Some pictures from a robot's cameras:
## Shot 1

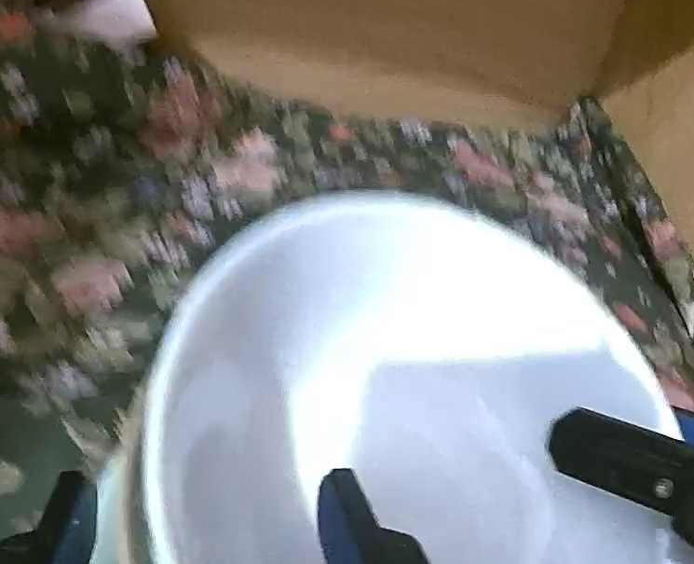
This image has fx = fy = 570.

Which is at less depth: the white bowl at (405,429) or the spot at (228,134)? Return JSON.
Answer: {"estimate": "white bowl at (405,429)"}
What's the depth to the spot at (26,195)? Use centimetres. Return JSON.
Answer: {"estimate_cm": 27.6}
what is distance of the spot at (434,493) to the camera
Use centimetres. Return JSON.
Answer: {"estimate_cm": 15.1}
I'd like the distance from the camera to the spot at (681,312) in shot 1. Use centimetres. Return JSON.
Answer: {"estimate_cm": 39.7}
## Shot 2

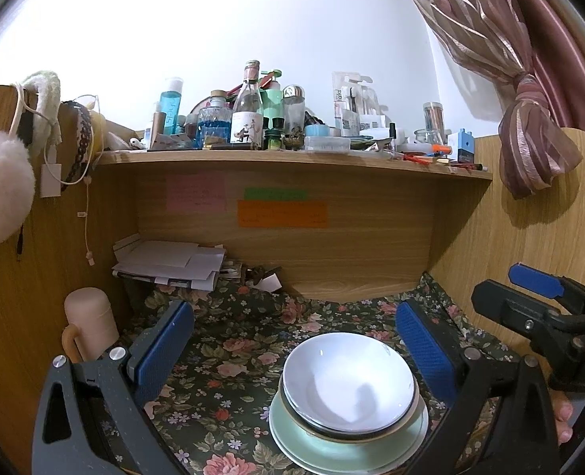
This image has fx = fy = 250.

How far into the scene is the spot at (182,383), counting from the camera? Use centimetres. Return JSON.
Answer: {"estimate_cm": 29.4}
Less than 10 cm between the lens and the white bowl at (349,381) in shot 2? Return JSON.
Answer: {"estimate": false}
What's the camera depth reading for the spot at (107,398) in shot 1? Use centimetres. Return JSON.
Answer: {"estimate_cm": 19.9}
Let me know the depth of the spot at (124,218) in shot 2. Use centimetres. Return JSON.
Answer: {"estimate_cm": 45.4}
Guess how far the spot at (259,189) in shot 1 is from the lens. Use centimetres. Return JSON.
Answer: {"estimate_cm": 34.1}
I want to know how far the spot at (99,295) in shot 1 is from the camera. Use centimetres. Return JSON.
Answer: {"estimate_cm": 24.0}
